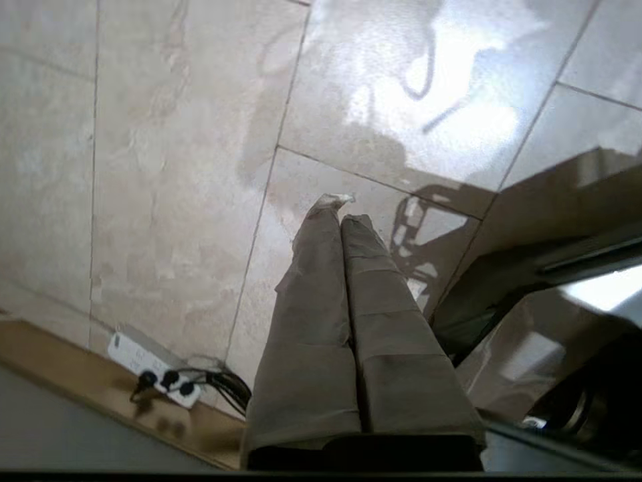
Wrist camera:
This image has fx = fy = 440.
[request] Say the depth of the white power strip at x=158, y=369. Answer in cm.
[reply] About 101.1 cm from the camera.
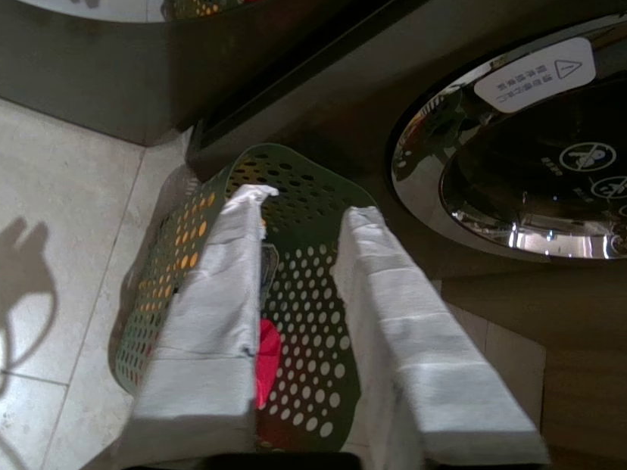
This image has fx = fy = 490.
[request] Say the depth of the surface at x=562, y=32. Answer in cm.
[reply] About 43.4 cm from the camera.
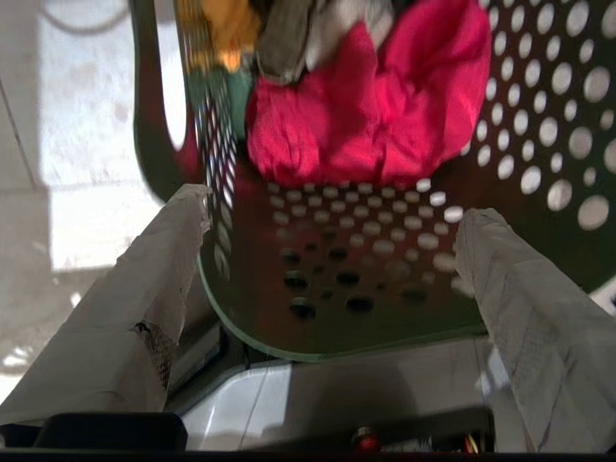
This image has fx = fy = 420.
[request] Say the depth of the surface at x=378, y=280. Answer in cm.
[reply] About 30.2 cm from the camera.
